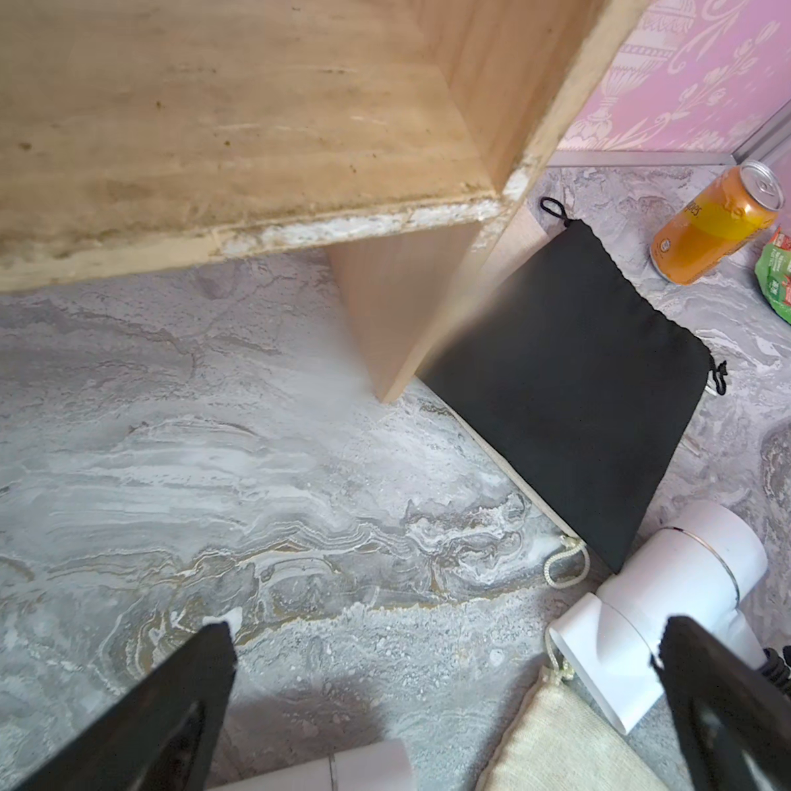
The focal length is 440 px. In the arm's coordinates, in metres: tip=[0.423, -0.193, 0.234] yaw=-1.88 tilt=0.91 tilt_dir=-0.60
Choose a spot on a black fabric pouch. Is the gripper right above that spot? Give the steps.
Black fabric pouch: at (571, 374)
Where the gripper would land: (334, 604)
Gap right in the picture ≈ 0.183 m
Gap up in the picture ≈ 0.168 m
Picture right, in the arm's axes = (cos(yaw), sin(yaw)) = (cos(-1.88), sin(-1.88)) = (-0.304, -0.953)
Picture up, in the arm's axes = (-sin(yaw), cos(yaw)) = (0.953, -0.304)
Move = gap right × picture right + gap up × picture up = 0.183 × (-0.304, -0.953) + 0.168 × (0.953, -0.304) = (0.104, -0.225) m
Goal = tip + move = (0.423, -0.193) + (0.104, -0.225) = (0.527, -0.418) m
Length of the move = √(0.104² + (-0.225)²) = 0.248 m
Lined up (within 0.02 m)? 0.248 ≥ 0.02, so no
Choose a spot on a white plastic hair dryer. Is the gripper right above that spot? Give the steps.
White plastic hair dryer: at (699, 567)
Where the gripper would land: (334, 604)
Gap right in the picture ≈ 0.242 m
Gap up in the picture ≈ 0.019 m
Picture right, in the arm's axes = (cos(yaw), sin(yaw)) = (cos(-1.88), sin(-1.88)) = (-0.304, -0.953)
Picture up, in the arm's axes = (-sin(yaw), cos(yaw)) = (0.953, -0.304)
Move = gap right × picture right + gap up × picture up = 0.242 × (-0.304, -0.953) + 0.019 × (0.953, -0.304) = (-0.055, -0.236) m
Goal = tip + move = (0.423, -0.193) + (-0.055, -0.236) = (0.368, -0.429) m
Length of the move = √((-0.055)² + (-0.236)²) = 0.242 m
Lined up (within 0.02 m)? 0.242 ≥ 0.02, so no
